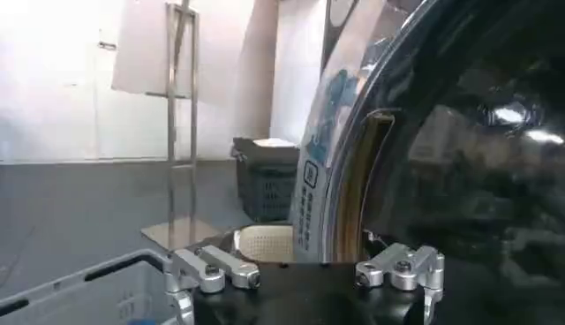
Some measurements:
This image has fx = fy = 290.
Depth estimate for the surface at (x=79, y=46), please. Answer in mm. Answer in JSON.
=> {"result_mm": 2474}
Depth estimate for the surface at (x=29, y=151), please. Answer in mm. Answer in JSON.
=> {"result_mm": 2433}
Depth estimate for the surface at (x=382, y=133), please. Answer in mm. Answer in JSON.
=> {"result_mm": 222}
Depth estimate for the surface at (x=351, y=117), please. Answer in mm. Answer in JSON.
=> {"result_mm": 208}
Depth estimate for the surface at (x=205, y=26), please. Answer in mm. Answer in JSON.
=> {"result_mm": 1325}
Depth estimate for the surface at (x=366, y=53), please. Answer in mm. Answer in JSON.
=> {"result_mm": 191}
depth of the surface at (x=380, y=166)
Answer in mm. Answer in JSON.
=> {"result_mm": 241}
